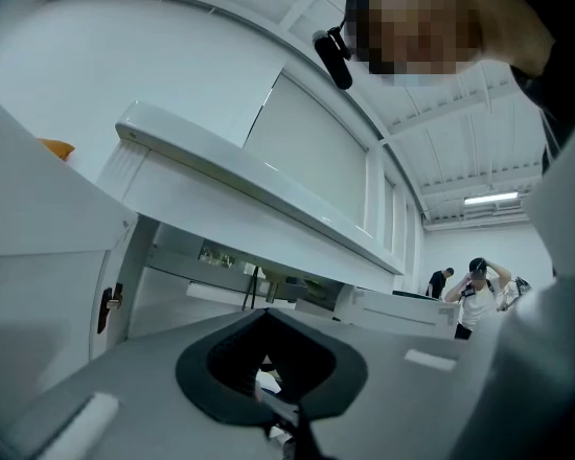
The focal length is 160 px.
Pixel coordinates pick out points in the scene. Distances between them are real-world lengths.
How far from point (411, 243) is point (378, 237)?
2.019m

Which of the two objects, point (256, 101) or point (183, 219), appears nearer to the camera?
point (183, 219)

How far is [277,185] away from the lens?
9.53 inches

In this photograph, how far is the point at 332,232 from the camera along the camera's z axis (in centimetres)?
33.7

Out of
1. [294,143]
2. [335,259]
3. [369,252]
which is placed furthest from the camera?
[294,143]

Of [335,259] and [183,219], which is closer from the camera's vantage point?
[183,219]

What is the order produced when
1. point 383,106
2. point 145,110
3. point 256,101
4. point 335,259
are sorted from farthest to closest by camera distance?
point 383,106 → point 256,101 → point 335,259 → point 145,110

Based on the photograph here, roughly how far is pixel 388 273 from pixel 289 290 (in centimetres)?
47.7

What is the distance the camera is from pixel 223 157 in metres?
0.191

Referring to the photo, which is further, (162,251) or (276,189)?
(162,251)

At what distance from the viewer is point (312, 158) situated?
1339mm

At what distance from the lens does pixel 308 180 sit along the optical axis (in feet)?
4.194

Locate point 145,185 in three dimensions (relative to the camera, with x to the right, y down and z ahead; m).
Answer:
(-0.187, -0.061, 0.157)

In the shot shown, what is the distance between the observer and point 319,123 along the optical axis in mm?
1500

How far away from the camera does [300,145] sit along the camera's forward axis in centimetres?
126.7

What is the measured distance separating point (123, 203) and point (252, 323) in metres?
0.217

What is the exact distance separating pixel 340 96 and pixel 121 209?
231.9 centimetres

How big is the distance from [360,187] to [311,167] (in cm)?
88.5

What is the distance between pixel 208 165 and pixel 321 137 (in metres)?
1.610

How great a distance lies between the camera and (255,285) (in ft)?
2.218

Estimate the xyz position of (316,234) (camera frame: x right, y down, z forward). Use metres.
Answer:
(0.062, 0.010, 0.342)

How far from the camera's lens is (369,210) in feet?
6.120

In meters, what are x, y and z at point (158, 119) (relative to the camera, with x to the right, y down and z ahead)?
(-0.161, -0.146, 0.139)
